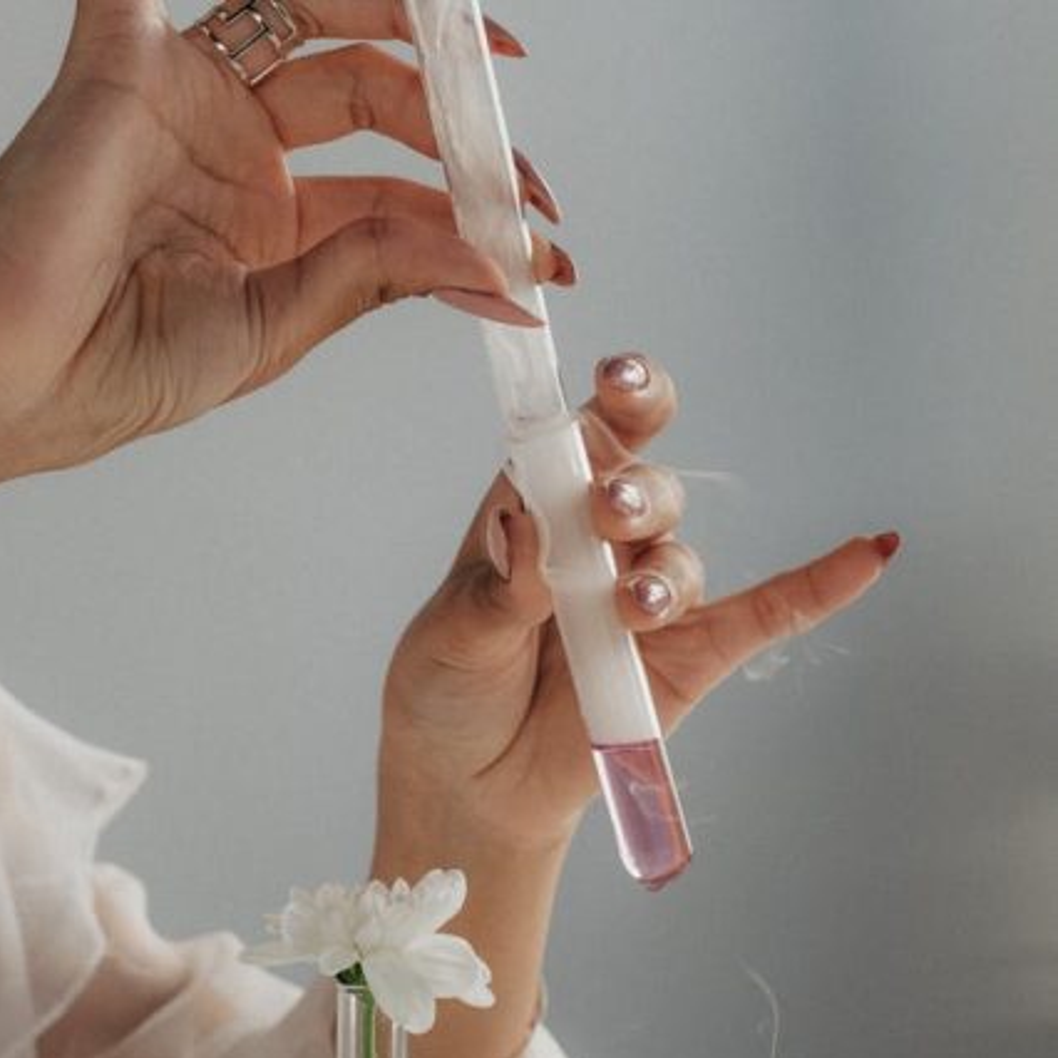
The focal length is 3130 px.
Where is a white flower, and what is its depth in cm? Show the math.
Location: (386, 944)
Edges: (269, 920), (488, 969)
Apparent span = √((488 - 269)² + (969 - 920)²) = 224 px
Real span ≈ 5.8 cm
Distance = focal length · real span / apparent span = 3130 · 5.8 / 224 = 81.0 cm
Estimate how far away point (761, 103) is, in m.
1.081
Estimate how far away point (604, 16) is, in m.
1.084
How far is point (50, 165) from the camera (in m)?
0.848
